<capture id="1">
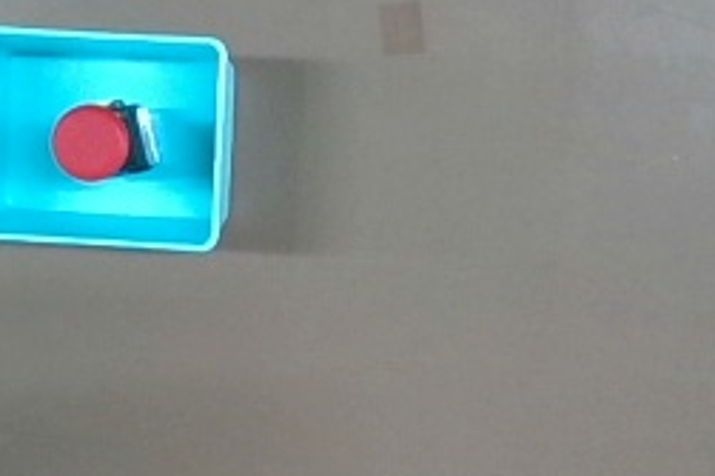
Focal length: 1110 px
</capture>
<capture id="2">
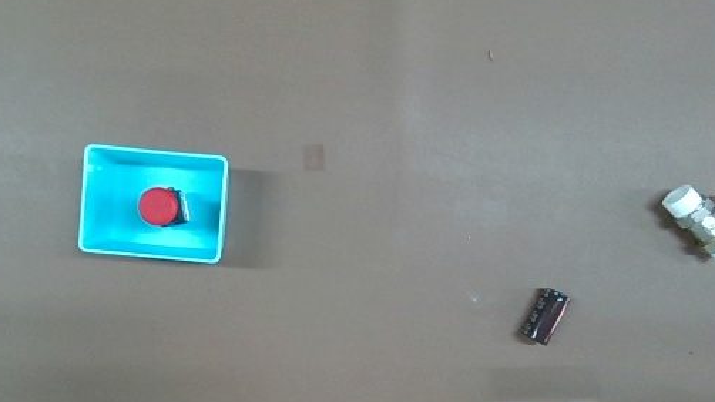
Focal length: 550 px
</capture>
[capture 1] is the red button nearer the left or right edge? left
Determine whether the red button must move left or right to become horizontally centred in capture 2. right
